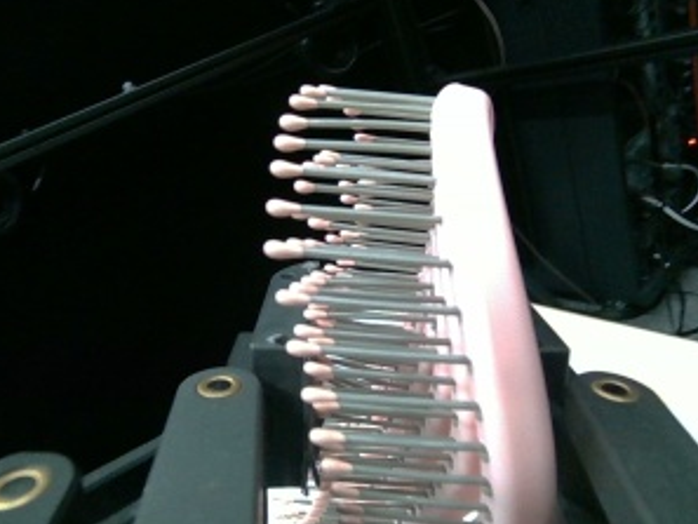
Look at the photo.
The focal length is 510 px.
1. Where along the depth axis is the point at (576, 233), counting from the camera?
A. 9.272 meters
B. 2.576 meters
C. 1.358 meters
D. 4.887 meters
C.
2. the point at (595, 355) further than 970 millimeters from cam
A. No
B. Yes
A.
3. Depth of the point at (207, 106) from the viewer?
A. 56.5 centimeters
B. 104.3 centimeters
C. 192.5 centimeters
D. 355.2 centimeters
B.
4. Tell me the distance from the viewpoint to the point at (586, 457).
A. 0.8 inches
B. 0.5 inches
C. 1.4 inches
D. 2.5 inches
D.
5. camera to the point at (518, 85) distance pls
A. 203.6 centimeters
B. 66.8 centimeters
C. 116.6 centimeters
C.
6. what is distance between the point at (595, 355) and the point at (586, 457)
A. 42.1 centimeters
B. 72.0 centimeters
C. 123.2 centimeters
A.
